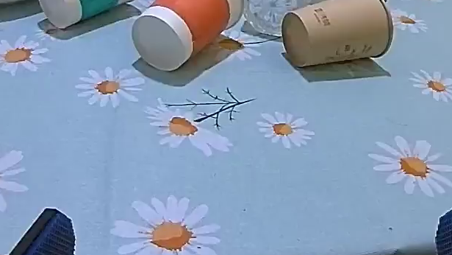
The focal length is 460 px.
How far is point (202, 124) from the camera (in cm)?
33.2
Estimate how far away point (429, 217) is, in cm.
28.0
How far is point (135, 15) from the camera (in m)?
0.463
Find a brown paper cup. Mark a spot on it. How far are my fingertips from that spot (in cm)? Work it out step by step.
Where the fingertips would meet: pixel (257, 206), depth: about 13.1 cm
Brown paper cup: pixel (343, 28), depth: about 39.6 cm
Ahead = object depth - fingertip depth = 39.6 - 13.1 = 26.5 cm
Right of the fingertips: about 7.6 cm
Down from the fingertips: about -8.7 cm
Total distance = sqrt(ahead^2 + right^2 + down^2) = sqrt(26.5^2 + 7.6^2 + (-8.7)^2) = 28.9 cm
